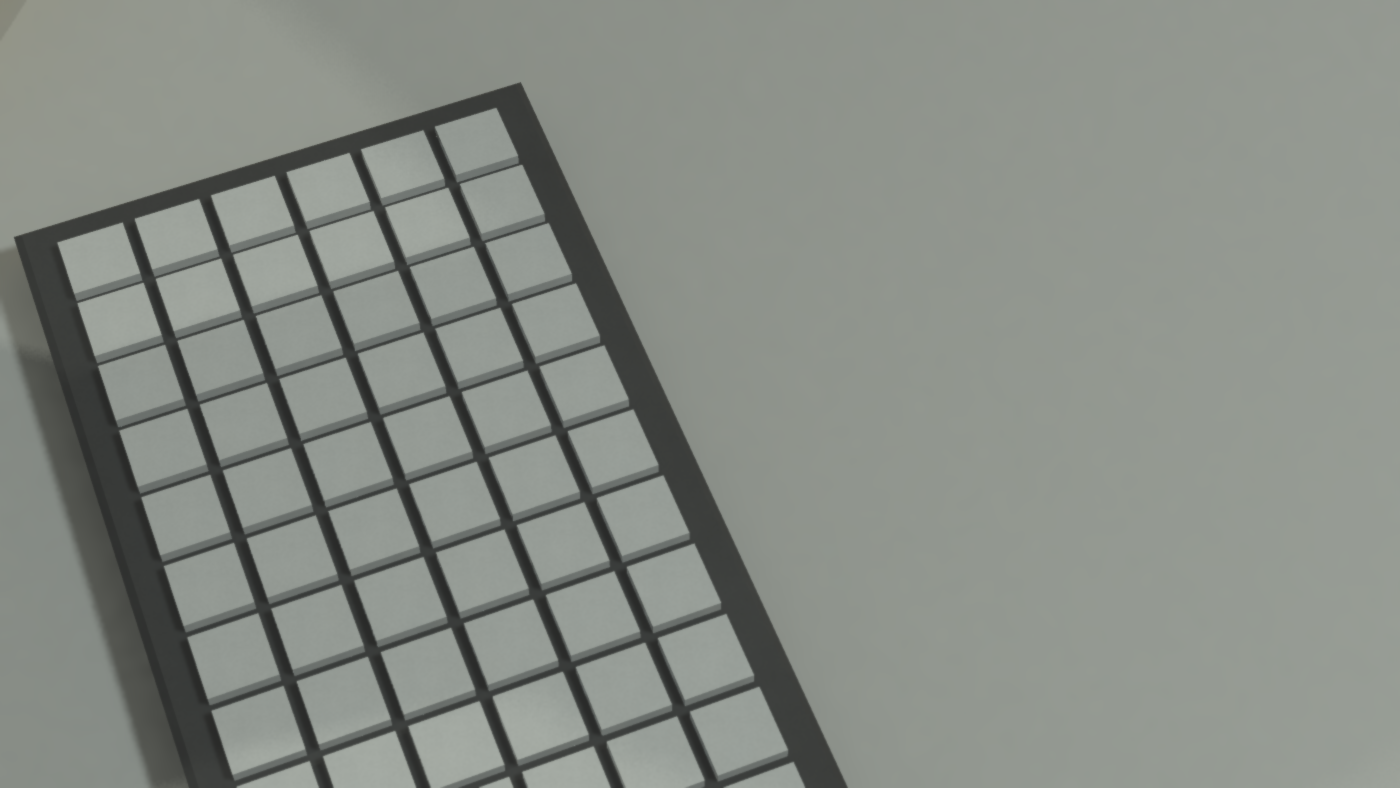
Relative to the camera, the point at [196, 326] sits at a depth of 626 millimeters.
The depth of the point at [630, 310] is 648 millimeters.
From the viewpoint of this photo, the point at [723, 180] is 669 millimeters away.
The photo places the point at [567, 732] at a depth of 568 millimeters.
